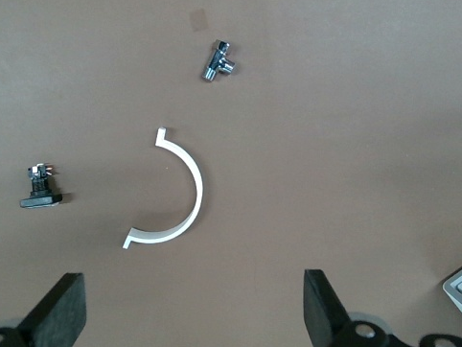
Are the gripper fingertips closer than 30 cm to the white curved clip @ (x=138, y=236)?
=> no
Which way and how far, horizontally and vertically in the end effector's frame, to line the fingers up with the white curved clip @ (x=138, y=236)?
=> 11.5 cm left, 12.2 cm down
